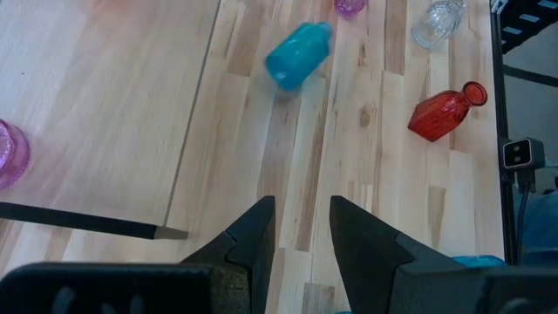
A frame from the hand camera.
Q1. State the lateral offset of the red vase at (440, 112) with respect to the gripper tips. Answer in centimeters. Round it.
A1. right by 23 centimeters

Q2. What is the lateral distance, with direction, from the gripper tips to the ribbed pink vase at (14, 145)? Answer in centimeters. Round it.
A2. left by 22 centimeters

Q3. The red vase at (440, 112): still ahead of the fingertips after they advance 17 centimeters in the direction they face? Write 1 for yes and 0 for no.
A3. 1

